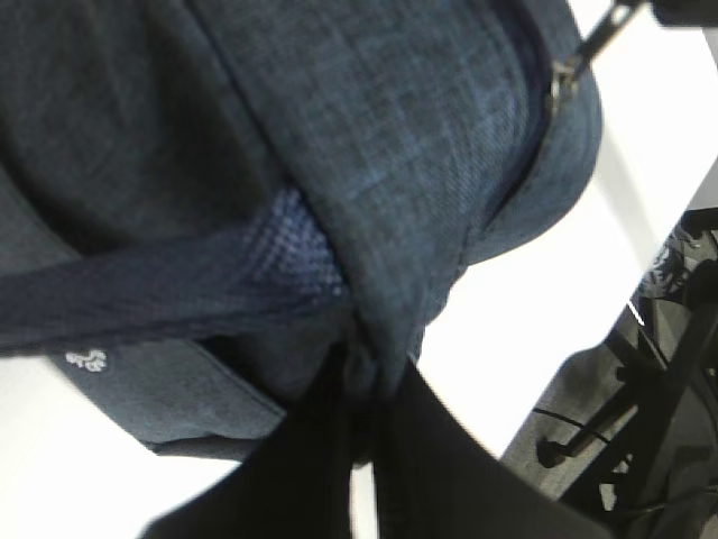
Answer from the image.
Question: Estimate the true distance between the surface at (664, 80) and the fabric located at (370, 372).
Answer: 0.552 meters

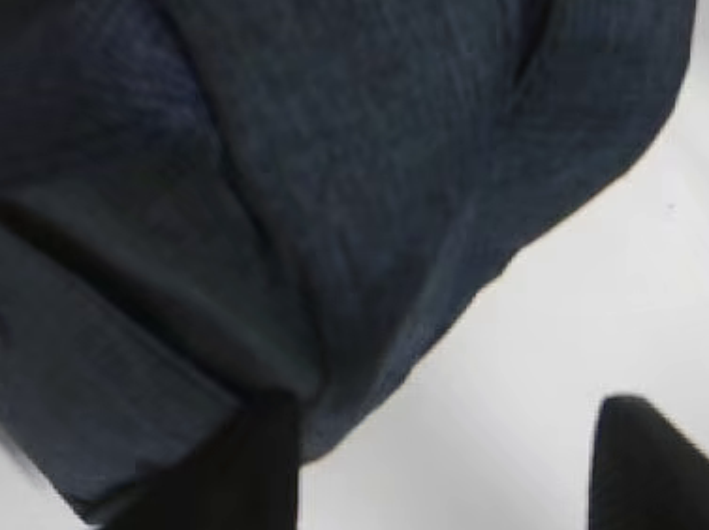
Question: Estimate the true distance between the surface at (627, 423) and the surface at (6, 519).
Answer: 0.255 meters

